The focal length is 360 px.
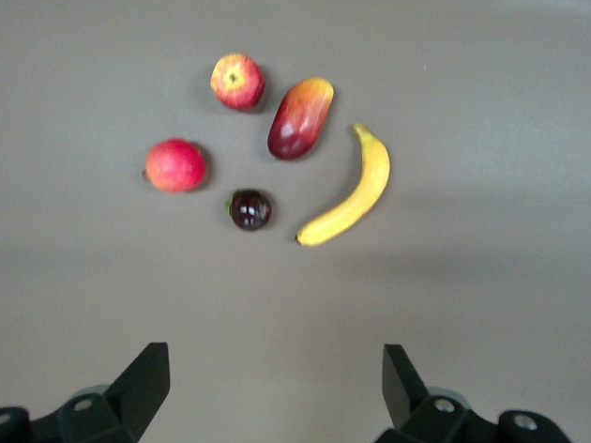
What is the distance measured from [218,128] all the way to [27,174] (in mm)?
309

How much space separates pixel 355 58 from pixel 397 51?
0.196 ft

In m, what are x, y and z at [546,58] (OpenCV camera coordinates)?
(0.350, -0.227, 0.503)

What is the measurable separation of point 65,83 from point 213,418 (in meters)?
0.582

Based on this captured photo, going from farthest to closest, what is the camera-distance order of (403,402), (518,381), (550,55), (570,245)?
1. (518,381)
2. (570,245)
3. (550,55)
4. (403,402)

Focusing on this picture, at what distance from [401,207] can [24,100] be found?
58.7 cm

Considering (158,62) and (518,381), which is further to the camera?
(518,381)

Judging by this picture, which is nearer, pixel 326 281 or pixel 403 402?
pixel 403 402

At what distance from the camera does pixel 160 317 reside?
589 millimetres

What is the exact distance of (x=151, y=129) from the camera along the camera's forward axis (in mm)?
545

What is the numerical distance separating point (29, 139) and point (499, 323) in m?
0.779

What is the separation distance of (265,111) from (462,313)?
43.1 cm

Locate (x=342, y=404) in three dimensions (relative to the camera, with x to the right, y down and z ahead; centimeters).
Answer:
(7.8, 30.4, 59.5)

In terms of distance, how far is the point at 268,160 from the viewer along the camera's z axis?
54.4 cm

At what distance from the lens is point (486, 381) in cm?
57.4

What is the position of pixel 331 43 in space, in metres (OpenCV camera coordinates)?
(0.051, -0.252, 0.515)

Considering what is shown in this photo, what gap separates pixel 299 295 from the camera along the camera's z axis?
57.1cm

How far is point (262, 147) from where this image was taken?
541 millimetres

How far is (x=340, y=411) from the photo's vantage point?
0.597m

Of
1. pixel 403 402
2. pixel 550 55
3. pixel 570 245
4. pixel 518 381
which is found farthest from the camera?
pixel 518 381

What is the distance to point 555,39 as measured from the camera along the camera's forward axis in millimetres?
499

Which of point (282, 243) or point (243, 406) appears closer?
point (282, 243)

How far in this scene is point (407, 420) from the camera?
104 mm
